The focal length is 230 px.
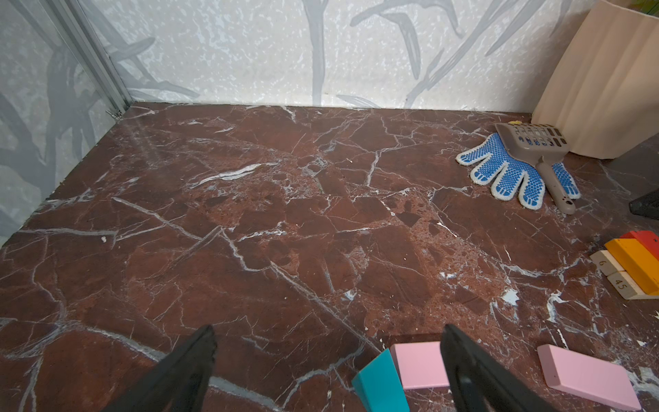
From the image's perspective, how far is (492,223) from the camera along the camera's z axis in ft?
1.011

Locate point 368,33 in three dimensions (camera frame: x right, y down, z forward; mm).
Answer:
(74, -293, 423)

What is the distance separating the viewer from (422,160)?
381 millimetres

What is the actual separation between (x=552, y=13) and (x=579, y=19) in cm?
5.8

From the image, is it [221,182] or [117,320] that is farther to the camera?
[221,182]

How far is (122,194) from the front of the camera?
302 mm

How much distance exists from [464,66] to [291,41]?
35.1cm

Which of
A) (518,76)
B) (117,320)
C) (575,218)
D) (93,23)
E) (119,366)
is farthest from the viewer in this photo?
(518,76)

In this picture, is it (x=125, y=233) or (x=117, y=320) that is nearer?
(x=117, y=320)

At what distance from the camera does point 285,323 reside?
21.8 cm

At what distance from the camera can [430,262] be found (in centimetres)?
26.7

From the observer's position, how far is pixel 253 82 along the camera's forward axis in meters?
0.468

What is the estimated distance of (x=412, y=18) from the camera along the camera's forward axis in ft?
1.354

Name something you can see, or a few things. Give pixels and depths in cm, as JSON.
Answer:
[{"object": "pink block", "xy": [418, 364], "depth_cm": 19.1}, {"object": "teal block", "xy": [381, 387], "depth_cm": 17.1}]

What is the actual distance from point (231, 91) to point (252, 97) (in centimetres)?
4.3

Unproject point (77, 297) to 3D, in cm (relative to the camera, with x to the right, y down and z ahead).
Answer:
(-24.1, 8.4, 22.2)

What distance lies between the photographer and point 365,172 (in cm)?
35.5

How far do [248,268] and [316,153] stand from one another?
7.96 inches
